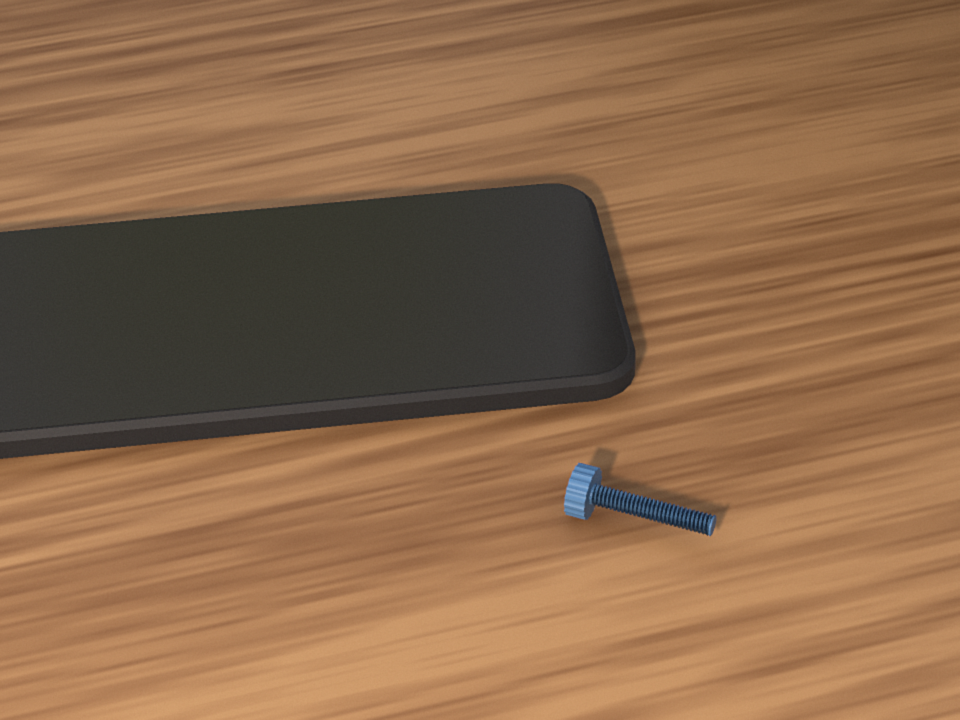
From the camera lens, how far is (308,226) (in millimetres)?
625

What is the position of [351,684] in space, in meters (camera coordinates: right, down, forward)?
(-0.027, 0.068, 0.522)

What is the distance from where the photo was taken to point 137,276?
61.1 cm

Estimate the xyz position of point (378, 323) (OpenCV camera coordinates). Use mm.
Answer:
(-24, -9, 597)

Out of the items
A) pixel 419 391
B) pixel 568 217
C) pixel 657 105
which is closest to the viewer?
pixel 419 391

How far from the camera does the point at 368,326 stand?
59.6 cm

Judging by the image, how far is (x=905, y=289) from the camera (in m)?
0.617

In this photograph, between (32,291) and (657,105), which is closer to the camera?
(32,291)

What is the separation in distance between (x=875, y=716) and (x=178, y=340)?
188mm

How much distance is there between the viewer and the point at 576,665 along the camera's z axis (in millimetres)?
525

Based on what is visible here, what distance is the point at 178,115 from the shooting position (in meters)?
0.676

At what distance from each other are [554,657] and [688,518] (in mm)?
46

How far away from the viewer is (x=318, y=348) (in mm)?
590

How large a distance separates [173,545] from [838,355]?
0.543 ft

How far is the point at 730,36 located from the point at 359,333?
0.554 ft

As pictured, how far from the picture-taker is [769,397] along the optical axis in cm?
58.8

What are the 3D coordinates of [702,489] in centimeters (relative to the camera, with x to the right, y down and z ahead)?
(5.0, 2.9, 56.4)

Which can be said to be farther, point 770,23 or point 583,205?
point 770,23

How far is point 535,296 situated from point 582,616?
0.098m

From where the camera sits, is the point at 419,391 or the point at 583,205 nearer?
the point at 419,391

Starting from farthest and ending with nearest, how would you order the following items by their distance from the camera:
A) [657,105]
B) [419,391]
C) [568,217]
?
[657,105], [568,217], [419,391]

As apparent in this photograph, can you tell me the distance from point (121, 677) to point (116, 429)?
0.230ft

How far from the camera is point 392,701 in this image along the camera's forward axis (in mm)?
518
